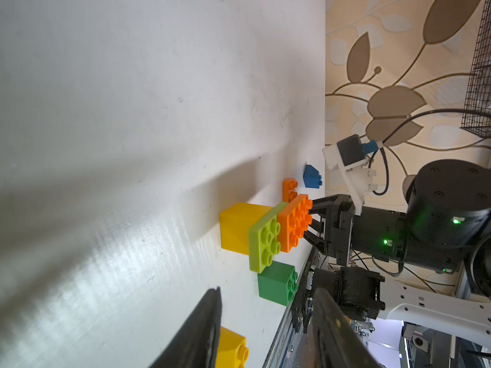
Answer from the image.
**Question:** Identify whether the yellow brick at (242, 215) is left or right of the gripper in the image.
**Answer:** Left.

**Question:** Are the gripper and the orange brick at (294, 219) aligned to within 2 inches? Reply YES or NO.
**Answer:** YES.

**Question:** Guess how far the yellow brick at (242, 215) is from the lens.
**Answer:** Approximately 6.8 inches.

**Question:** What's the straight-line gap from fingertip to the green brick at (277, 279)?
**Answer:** Approximately 6.3 inches.

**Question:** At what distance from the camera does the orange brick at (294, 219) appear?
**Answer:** Approximately 6.7 inches.

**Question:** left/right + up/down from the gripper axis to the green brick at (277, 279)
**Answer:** Right by 0.5 inches, then down by 4.6 inches.

